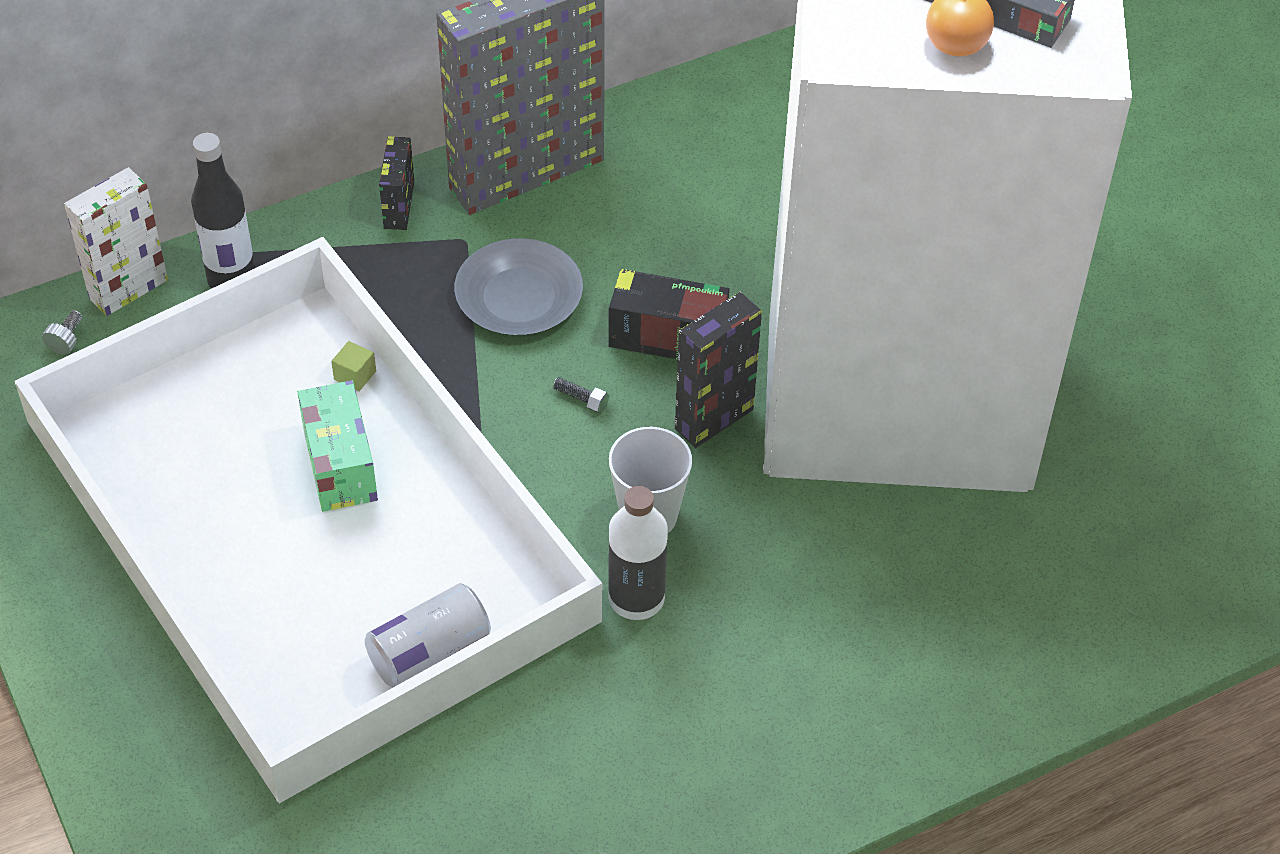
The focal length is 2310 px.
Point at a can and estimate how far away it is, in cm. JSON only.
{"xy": [427, 634], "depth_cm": 242.6}
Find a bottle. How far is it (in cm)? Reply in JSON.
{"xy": [637, 556], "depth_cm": 242.3}
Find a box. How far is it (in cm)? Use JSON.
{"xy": [717, 369], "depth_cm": 257.8}
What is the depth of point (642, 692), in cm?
246.2
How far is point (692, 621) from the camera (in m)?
2.519
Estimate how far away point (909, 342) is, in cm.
243.9
